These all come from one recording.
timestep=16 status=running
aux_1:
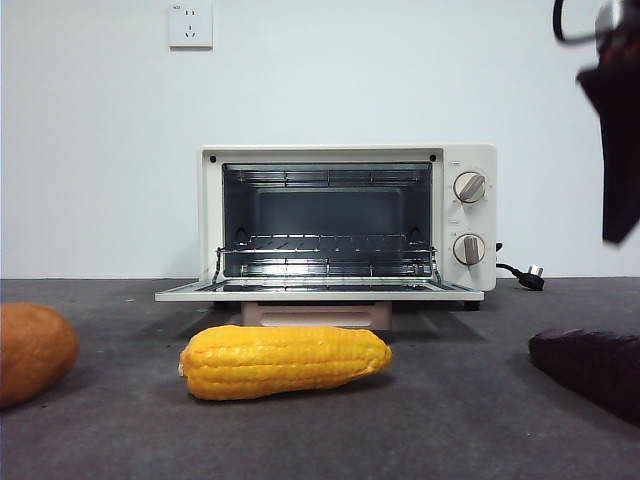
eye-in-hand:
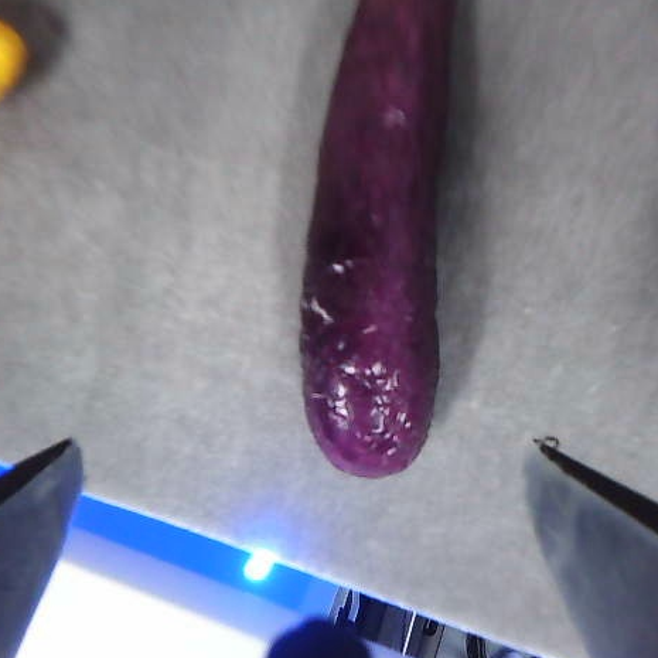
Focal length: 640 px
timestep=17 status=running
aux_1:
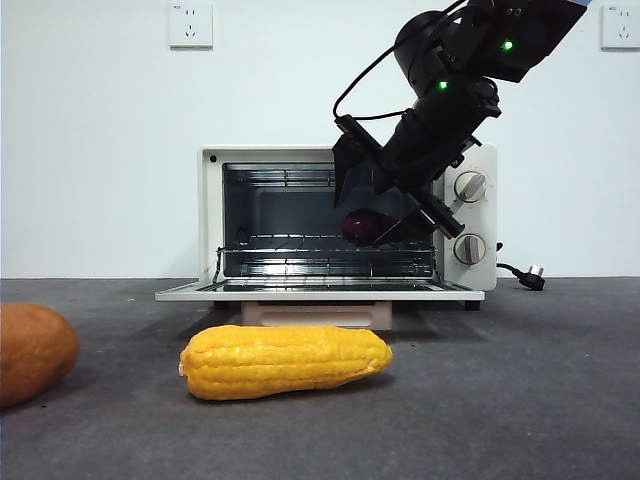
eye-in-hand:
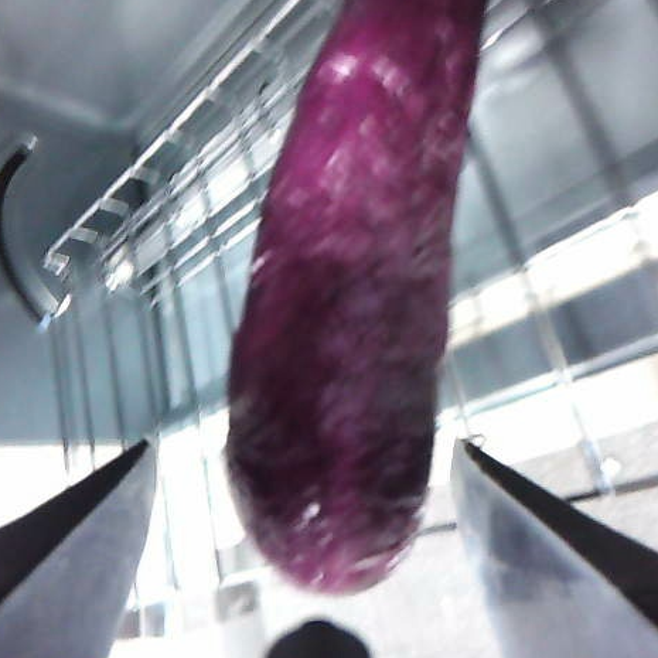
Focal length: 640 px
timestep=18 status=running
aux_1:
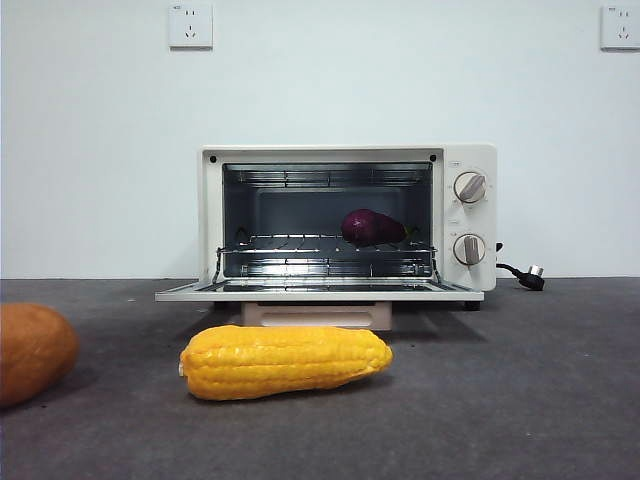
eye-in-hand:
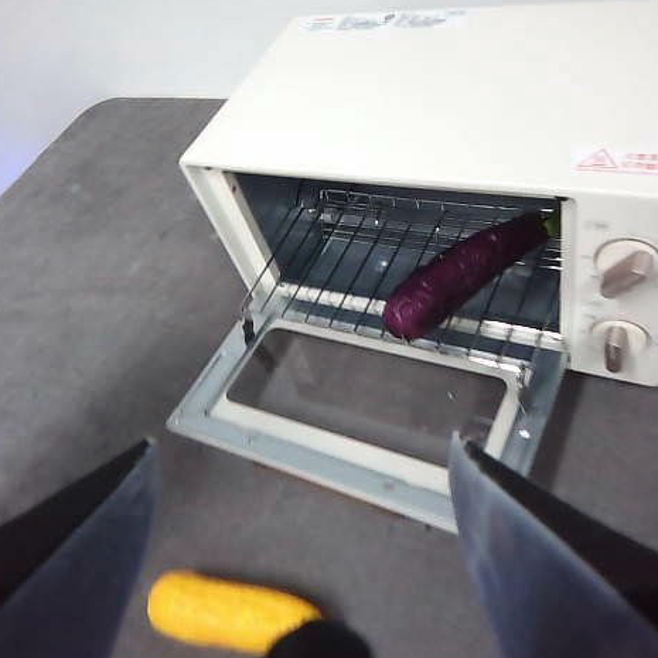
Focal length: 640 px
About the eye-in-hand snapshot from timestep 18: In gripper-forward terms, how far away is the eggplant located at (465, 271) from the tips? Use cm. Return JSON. {"result_cm": 33.2}
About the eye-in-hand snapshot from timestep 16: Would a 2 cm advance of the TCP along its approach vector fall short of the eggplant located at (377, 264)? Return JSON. {"result": true}
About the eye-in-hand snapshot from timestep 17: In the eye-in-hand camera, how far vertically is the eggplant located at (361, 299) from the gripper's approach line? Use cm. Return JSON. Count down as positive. {"down_cm": -3.7}
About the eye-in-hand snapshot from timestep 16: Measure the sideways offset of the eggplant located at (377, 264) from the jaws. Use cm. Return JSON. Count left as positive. {"left_cm": -1.7}
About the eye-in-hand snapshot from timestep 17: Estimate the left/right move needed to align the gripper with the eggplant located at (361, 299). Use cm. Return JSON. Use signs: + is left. {"left_cm": -0.8}
